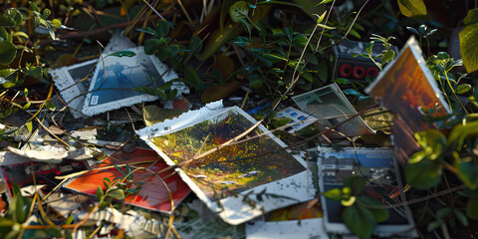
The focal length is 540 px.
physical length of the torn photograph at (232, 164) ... 12 cm
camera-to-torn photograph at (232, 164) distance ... 38 cm
